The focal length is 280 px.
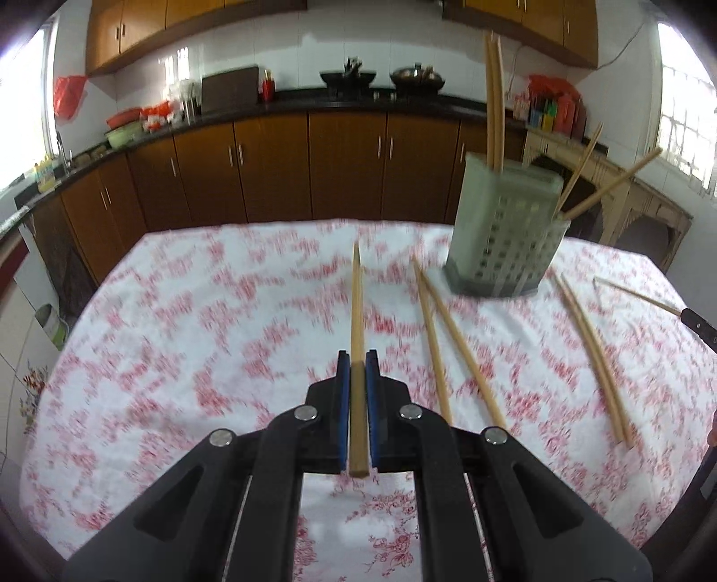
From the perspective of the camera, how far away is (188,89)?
1.23 metres

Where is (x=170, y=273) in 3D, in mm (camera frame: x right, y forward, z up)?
(-252, 308, 25)

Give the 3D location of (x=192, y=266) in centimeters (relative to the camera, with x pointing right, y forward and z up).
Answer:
(-22.1, 31.9, 3.4)

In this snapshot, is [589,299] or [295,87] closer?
[589,299]

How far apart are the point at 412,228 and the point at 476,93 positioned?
5.956ft

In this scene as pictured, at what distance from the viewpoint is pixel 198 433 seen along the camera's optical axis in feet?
0.54

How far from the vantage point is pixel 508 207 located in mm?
218

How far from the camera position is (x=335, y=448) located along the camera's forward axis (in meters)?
0.07

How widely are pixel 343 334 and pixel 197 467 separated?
198 millimetres

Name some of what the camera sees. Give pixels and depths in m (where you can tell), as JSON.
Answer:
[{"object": "chopstick", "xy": [356, 308]}, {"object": "perforated holder", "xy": [504, 232], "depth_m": 0.236}]

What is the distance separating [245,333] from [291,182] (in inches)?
49.94

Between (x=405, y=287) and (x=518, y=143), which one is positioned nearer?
(x=405, y=287)

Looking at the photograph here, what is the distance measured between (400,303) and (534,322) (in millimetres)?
158

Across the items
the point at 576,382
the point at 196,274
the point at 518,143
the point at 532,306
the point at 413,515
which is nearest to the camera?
the point at 413,515

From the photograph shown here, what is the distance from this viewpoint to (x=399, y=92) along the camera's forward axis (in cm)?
126.1

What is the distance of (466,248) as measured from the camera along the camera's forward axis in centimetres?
26.8

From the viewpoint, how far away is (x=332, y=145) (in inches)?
47.66

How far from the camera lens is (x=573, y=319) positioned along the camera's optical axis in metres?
0.27
